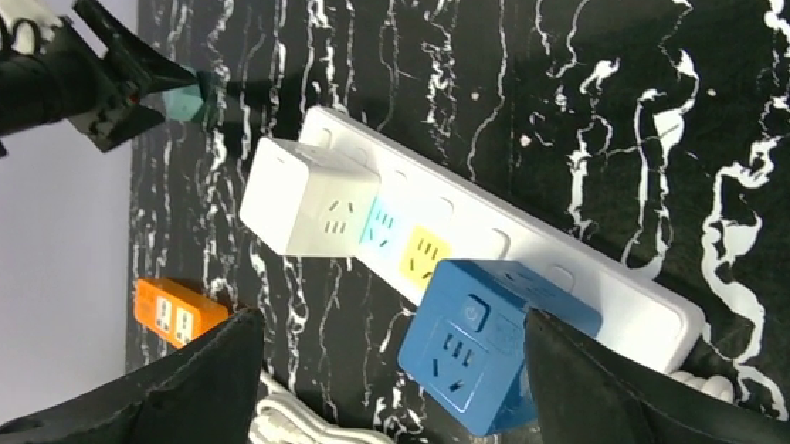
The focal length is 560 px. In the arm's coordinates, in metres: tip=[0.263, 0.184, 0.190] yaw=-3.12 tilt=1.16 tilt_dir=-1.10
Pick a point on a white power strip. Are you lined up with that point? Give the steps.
White power strip: pixel (431, 216)
Going straight down, the gripper lands at: (623, 315)
Offset right in the picture ≈ -0.111 m
Offset up in the picture ≈ 0.058 m
Picture right, in the arm's axes = (cos(yaw), sin(yaw)) = (cos(-3.12), sin(-3.12)) = (-1.000, -0.022)
Picture up, in the arm's axes = (-sin(yaw), cos(yaw)) = (0.022, -1.000)
Move = offset right × picture right + offset up × picture up = -0.111 × (-1.000, -0.022) + 0.058 × (0.022, -1.000) = (0.112, -0.056) m
Target = tip + move = (0.263, 0.184) + (0.112, -0.056) = (0.375, 0.128) m
Length of the move = √(0.112² + (-0.056)²) = 0.125 m
Lined up (within 0.02 m)? 0.125 ≥ 0.02, so no
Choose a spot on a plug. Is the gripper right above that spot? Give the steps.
Plug: pixel (309, 196)
Going straight down, the gripper lands at: (623, 315)
Offset right in the picture ≈ -0.158 m
Offset up in the picture ≈ 0.070 m
Picture right, in the arm's axes = (cos(yaw), sin(yaw)) = (cos(-3.12), sin(-3.12)) = (-1.000, -0.022)
Picture up, in the arm's axes = (-sin(yaw), cos(yaw)) = (0.022, -1.000)
Move = offset right × picture right + offset up × picture up = -0.158 × (-1.000, -0.022) + 0.070 × (0.022, -1.000) = (0.160, -0.067) m
Target = tip + move = (0.263, 0.184) + (0.160, -0.067) = (0.423, 0.117) m
Length of the move = √(0.160² + (-0.067)²) = 0.173 m
Lined up (within 0.02 m)? 0.173 ≥ 0.02, so no
